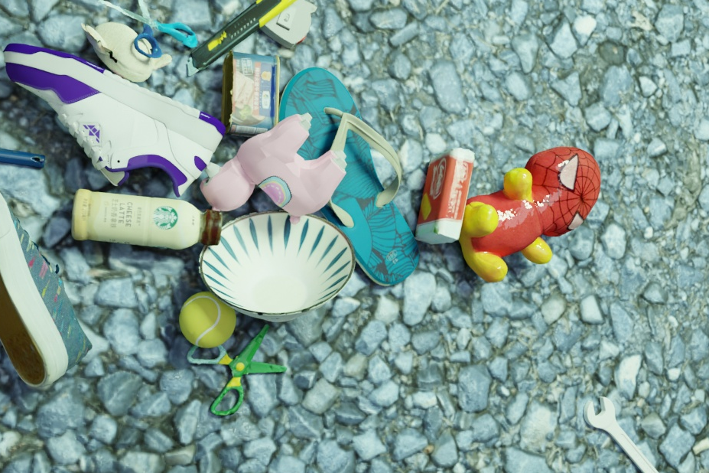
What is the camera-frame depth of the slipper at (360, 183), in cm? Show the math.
Opposite edges: (307, 67), (398, 283)
Actual size across the view ~ 29.1 cm
Apparent size = sqrt((398 - 307)**2 + (283 - 67)**2) = 234 px
Focal length ~ 700 px
Distance = focal length * actual size / apparent size = 700 * 29.1 / 234 = 87.1 cm
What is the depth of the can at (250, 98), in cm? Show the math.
Opposite edges: (249, 54), (249, 136)
Actual size across the view ~ 9.8 cm
Apparent size = 136 - 54 = 82 px
Distance = focal length * actual size / apparent size = 700 * 9.8 / 82 = 83.7 cm
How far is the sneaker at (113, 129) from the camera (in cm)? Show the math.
Opposite edges: (3, 54), (217, 147)
Actual size across the view ~ 25.8 cm
Apparent size = sqrt((217 - 3)**2 + (147 - 54)**2) = 233 px
Distance = focal length * actual size / apparent size = 700 * 25.8 / 233 = 77.5 cm
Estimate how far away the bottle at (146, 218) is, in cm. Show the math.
Opposite edges: (71, 213), (220, 227)
Actual size across the view ~ 16.7 cm
Apparent size = sqrt((220 - 71)**2 + (227 - 213)**2) = 150 px
Distance = focal length * actual size / apparent size = 700 * 16.7 / 150 = 77.9 cm
